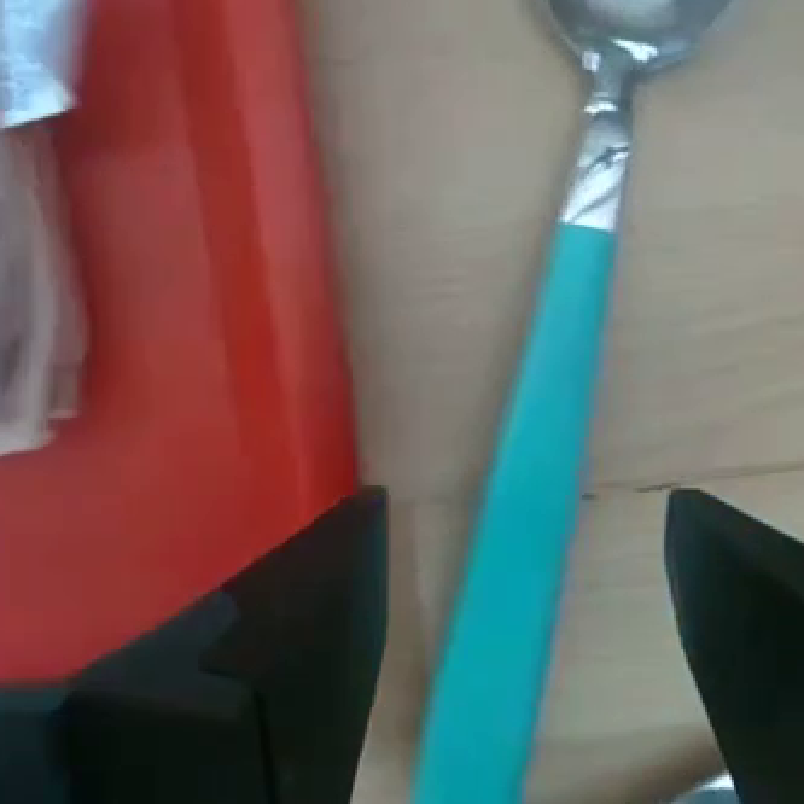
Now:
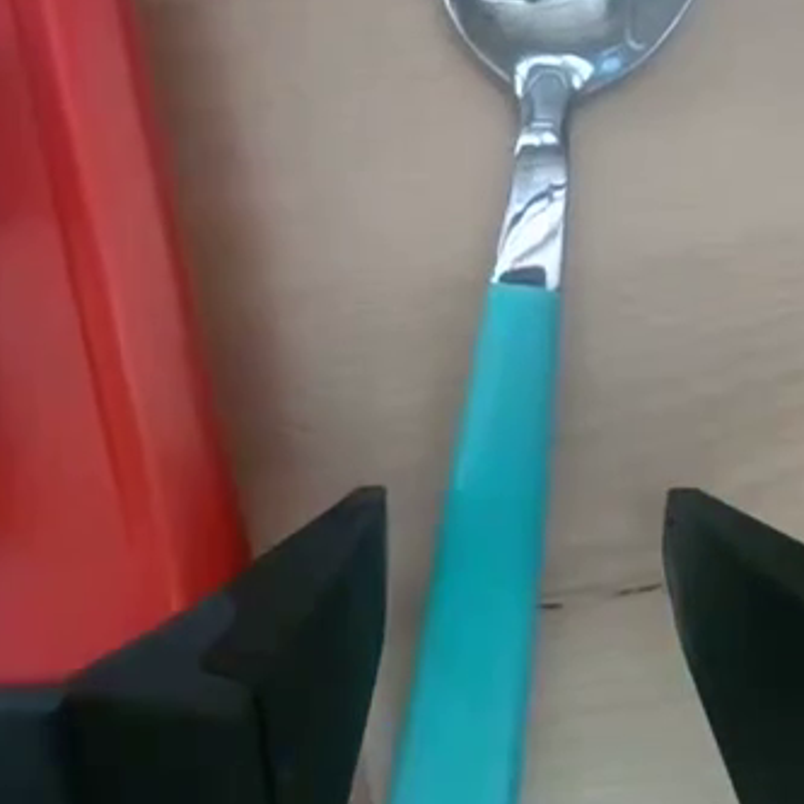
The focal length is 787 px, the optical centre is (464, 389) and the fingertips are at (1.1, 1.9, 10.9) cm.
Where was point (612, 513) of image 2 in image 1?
[646, 421]
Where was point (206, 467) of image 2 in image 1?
[332, 373]
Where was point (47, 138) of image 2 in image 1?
[195, 70]
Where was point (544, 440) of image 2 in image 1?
[590, 374]
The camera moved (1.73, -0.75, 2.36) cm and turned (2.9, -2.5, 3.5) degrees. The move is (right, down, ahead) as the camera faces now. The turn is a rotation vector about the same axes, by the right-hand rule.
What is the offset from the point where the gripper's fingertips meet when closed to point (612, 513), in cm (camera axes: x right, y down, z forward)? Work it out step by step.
Same point in image 1: (646, 421)
Lens distortion: small
Corrected for the turn = (646, 421) rotated by (-2.9, 2.5, -3.5) degrees = (686, 449)
Parallax in x = 686 - 612 = 74 px
Pixels from centre = 686 - 464 = 222 px
Depth = (focal length · move right - pixels from centre · move ahead) / parallax = (787 · 1.73 - 222 · 2.36) / 74 = (1361.51 - 523.92) / 74 = 837.59 / 74 = 11.3 cm
Right of the camera = (x - centre x) · depth / focal length = (612 - 464) · 11.3 / 787 = 2.1 cm
Down from the camera = (y - centre y) · depth / focal length = (513 - 389) · 11.3 / 787 = 1.8 cm
From the fingertips = (right, down, depth) - fingertips = (2.1, 1.8, 11.3) - (1.1, 1.9, 10.9) = (1.0, -0.1, 0.4) cm
Is that point where the fingertips would close? yes
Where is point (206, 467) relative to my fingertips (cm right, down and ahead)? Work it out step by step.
Same point in image 1: (332, 373)
Lens distortion: small
Corrected for the turn = (332, 373) rotated by (-2.9, 2.5, -3.5) degrees = (367, 420)
Parallax in x = 367 - 206 = 161 px
Pixels from centre = 367 - 464 = -97 px
Depth = (focal length · move right - pixels from centre · move ahead) / parallax = (787 · 1.73 - (-97) · 2.36) / 161 = (1361.51 - (-228.92)) / 161 = 1590.43 / 161 = 9.9 cm
Right of the camera = (x - centre x) · depth / focal length = (206 - 464) · 9.9 / 787 = -3.2 cm
Down from the camera = (y - centre y) · depth / focal length = (467 - 389) · 9.9 / 787 = 1.0 cm
From the fingertips = (right, down, depth) - fingertips = (-3.2, 1.0, 9.9) - (1.1, 1.9, 10.9) = (-4.3, -0.9, -1.0) cm
Is that point where the fingertips would close? maybe
